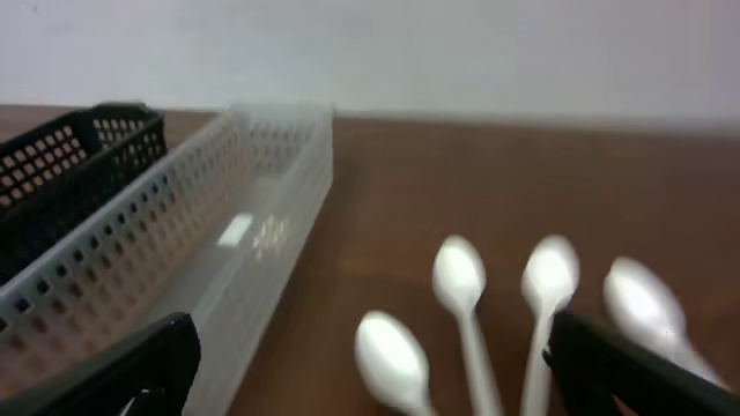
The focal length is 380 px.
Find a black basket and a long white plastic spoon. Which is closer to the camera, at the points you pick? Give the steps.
Black basket: pixel (42, 160), depth ≈ 39.3 cm
Long white plastic spoon: pixel (389, 353), depth ≈ 25.2 cm
Compare the depths: 25.2 < 39.3
Closer: long white plastic spoon
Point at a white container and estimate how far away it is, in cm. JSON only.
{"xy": [189, 246], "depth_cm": 35.0}
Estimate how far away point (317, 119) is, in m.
0.406
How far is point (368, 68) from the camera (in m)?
0.570
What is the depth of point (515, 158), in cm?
47.9
